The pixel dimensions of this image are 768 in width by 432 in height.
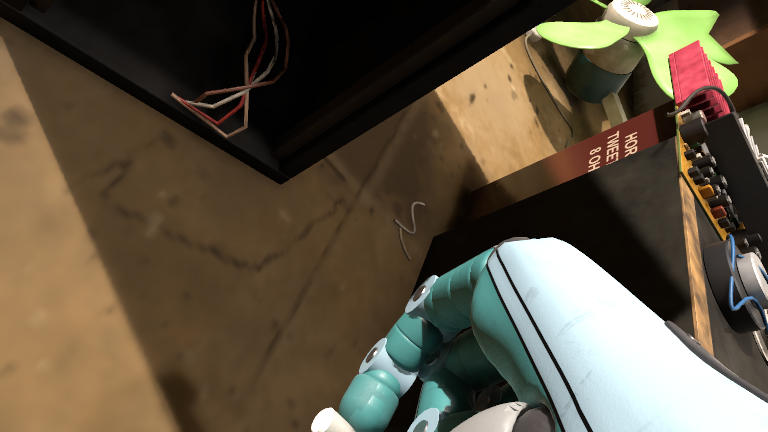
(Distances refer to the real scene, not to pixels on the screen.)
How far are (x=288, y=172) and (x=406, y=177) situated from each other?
0.145m

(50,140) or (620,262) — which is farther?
(620,262)

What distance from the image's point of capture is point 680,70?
406 mm

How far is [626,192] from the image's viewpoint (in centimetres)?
34.8

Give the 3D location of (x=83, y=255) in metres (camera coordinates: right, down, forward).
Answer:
(-0.141, 0.019, 0.266)

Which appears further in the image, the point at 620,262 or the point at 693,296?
the point at 620,262

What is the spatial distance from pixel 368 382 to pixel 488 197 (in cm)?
36.3

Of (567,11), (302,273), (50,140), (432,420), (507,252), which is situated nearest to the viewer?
(507,252)

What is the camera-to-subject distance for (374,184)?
1.461ft

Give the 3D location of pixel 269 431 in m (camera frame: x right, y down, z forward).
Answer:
(-0.061, 0.115, 0.304)

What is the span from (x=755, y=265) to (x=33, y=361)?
13.24 inches

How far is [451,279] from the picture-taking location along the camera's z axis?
16.2 centimetres

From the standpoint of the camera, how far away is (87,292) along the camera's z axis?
262 millimetres

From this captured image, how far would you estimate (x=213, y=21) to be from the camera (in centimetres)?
36.5

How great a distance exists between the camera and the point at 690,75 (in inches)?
15.50

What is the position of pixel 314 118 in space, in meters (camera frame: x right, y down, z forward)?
(-0.041, -0.058, 0.336)

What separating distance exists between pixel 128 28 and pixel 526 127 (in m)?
0.507

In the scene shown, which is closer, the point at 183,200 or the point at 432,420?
the point at 432,420

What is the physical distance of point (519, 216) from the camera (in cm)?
41.0

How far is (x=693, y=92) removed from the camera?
361mm

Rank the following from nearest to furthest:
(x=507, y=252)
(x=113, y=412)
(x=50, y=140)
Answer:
(x=507, y=252) < (x=113, y=412) < (x=50, y=140)

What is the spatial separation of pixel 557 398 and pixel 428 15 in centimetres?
25.9

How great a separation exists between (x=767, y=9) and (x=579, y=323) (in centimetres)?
99.9
